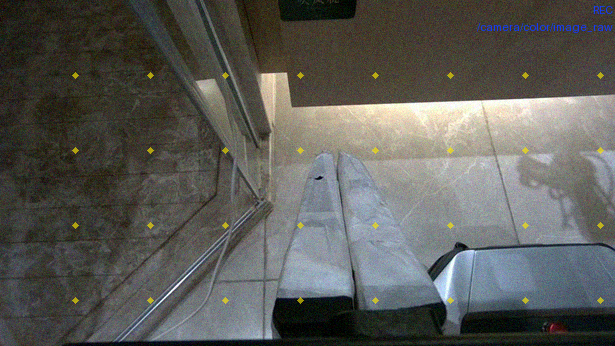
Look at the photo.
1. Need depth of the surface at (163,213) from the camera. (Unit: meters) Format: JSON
{"value_m": 0.723}
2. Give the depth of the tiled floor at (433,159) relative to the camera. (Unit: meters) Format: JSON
{"value_m": 0.782}
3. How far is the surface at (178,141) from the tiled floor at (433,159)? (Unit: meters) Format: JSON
{"value_m": 0.646}
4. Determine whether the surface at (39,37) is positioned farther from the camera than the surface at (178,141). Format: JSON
{"value": true}
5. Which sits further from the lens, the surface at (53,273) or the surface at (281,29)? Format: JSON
{"value": "surface at (53,273)"}
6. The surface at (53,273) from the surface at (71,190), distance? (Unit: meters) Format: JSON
{"value_m": 0.190}
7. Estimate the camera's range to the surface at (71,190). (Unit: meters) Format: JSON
{"value_m": 0.747}
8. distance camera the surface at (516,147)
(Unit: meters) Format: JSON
{"value_m": 0.784}
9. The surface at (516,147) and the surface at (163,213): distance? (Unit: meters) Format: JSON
{"value_m": 0.884}
